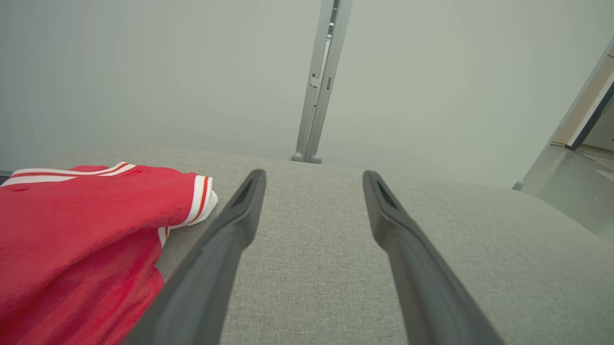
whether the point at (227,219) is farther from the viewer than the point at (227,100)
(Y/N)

N.

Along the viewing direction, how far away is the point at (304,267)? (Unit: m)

0.250 m or so.

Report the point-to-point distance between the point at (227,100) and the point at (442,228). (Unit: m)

Straight line: 0.628 m.

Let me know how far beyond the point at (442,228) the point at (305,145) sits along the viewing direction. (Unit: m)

0.448 m.

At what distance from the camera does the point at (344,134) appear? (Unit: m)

Roughly 0.793 m.

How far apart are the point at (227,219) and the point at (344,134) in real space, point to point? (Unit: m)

Around 0.744 m, point to point.

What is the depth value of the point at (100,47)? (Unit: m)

Depth: 0.583 m.

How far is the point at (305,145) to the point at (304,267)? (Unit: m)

Just about 0.576 m.

